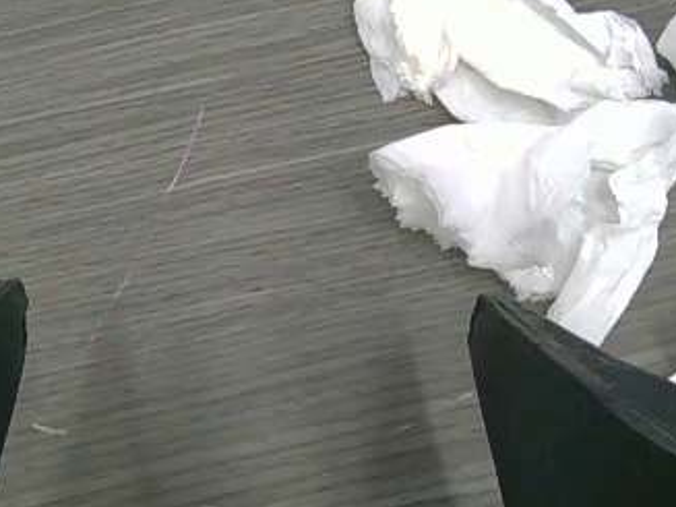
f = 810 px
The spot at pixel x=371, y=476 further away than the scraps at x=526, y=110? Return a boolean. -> false
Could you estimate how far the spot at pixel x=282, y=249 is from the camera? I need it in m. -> Roughly 0.207 m from the viewpoint.
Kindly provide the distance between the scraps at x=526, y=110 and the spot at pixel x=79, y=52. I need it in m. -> Best guess: 0.128 m.
